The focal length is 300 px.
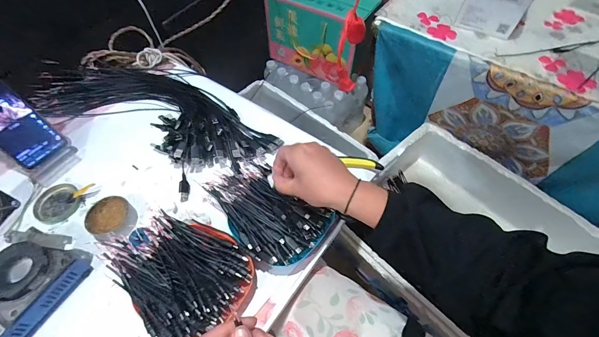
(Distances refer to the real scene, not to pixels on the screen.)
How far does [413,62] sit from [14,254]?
79.9 centimetres

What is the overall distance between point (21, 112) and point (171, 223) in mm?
322

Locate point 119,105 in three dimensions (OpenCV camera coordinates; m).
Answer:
(-0.361, -0.127, 0.603)

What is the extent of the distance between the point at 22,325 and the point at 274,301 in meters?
0.306

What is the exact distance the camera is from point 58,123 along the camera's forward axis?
0.580m

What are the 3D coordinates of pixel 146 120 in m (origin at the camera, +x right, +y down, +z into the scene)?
(-0.301, -0.095, 0.589)

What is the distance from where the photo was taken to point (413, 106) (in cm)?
82.6

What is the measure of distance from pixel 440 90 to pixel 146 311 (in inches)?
29.38

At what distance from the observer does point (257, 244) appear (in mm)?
404

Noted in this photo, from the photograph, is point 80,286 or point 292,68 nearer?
point 80,286

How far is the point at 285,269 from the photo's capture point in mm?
419

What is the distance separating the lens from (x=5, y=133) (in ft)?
1.552

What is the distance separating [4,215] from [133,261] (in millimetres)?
266

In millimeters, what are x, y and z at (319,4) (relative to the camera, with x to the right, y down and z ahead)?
(57, -479, 875)

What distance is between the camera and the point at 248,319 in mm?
260

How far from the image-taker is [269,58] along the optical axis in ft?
3.618

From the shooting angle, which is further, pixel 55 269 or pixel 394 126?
pixel 394 126

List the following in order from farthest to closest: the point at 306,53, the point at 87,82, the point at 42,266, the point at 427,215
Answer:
the point at 306,53 → the point at 87,82 → the point at 42,266 → the point at 427,215

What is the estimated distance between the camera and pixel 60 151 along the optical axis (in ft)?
1.712

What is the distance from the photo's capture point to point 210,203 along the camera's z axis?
483 mm

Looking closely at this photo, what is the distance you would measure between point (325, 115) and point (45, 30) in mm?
722

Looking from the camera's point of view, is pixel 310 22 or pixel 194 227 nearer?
pixel 194 227

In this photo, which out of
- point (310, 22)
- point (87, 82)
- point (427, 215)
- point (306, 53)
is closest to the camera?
point (427, 215)
